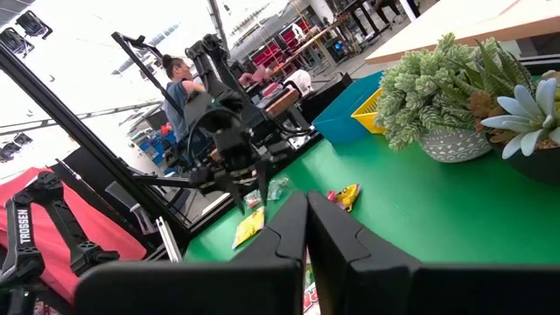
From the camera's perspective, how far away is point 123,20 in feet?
11.985

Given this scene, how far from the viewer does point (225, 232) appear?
0.664 meters

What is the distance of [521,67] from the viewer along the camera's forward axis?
0.839 feet

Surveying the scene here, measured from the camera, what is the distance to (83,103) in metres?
3.562

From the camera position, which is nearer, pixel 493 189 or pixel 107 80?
pixel 493 189

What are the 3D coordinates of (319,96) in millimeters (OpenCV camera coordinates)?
(337, -549, 2479)

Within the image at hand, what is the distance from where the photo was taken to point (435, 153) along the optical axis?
34.8cm

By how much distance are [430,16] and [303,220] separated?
1.142m

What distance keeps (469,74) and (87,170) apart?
3.753 metres

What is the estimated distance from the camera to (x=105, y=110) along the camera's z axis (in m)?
3.672

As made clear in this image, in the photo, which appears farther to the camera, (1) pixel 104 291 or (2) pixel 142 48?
(2) pixel 142 48

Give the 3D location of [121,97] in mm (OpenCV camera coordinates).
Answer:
(-2122, -827, 3758)

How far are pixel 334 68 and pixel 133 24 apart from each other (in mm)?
2884

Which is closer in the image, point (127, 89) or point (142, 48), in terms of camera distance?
point (142, 48)

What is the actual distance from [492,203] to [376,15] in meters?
4.531

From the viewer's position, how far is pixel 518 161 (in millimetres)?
242

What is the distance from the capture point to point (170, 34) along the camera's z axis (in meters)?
3.873
